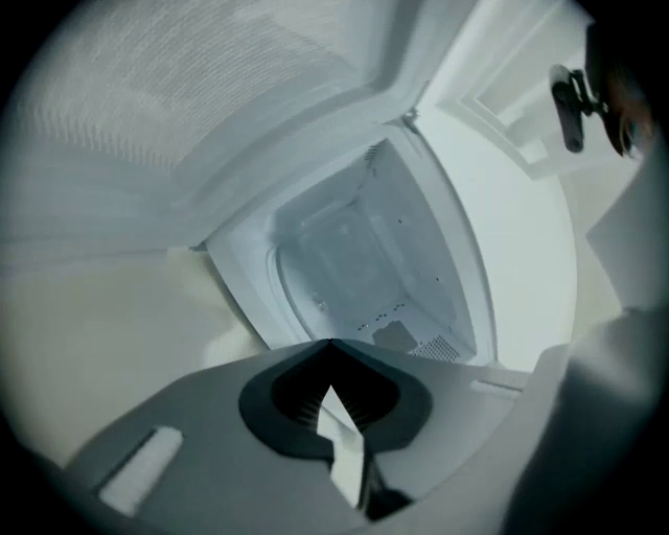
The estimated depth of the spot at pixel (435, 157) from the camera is 93mm.
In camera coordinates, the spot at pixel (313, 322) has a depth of 249mm.
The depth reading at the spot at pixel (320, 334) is 245mm.
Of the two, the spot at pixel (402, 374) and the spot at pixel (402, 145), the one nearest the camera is the spot at pixel (402, 374).
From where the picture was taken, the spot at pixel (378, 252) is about 319mm away.
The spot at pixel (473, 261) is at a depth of 106mm.
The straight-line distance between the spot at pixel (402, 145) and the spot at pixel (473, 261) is 110mm.
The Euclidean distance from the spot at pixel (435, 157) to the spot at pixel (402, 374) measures 144mm.
